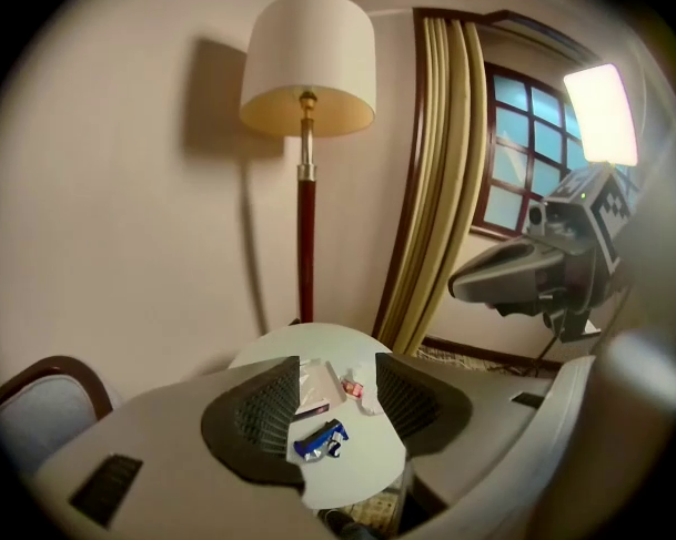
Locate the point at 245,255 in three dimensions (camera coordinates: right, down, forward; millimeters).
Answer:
(-403, -64, 678)

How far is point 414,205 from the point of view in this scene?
69.7cm

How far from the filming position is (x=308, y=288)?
0.668m

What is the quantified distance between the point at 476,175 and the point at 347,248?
0.693 m

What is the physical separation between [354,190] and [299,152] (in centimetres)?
38.1

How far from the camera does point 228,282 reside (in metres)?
0.618

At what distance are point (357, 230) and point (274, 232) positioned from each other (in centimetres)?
42.3

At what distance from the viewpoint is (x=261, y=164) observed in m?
0.604

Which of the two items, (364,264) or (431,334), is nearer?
(364,264)

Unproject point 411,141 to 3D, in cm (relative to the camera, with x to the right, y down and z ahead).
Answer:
(31.7, -55.5, 58.7)

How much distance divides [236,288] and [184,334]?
0.284 m

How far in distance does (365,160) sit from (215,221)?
0.680 m

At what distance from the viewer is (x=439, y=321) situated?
1095mm

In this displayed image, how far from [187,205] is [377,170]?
2.479ft

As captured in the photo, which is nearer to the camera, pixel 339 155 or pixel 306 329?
pixel 306 329

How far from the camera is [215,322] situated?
58.9cm

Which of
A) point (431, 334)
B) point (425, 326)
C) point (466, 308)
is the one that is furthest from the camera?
point (431, 334)

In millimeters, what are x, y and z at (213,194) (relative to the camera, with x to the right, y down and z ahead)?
(-420, -258, 463)

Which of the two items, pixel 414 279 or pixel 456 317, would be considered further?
pixel 456 317

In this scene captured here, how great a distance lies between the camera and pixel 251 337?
823mm

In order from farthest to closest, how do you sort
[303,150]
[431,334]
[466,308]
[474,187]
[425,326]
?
[431,334]
[466,308]
[425,326]
[474,187]
[303,150]

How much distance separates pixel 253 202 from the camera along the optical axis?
63.6cm

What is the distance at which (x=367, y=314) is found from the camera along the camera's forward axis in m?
0.982
